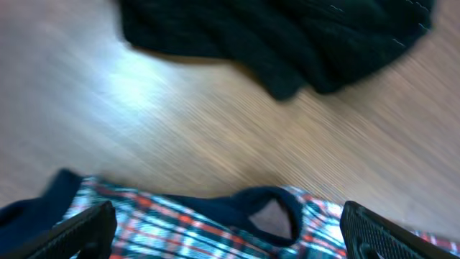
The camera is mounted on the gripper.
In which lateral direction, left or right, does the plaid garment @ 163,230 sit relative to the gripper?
left
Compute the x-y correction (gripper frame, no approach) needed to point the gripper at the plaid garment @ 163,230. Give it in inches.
left by 2.2 in, then down by 3.5 in
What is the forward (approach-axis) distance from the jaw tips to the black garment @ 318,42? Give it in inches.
4.9 in
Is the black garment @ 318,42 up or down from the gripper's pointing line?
up
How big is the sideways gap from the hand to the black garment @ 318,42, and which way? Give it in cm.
right by 7.0 cm
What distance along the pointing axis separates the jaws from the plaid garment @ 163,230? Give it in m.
0.066 m
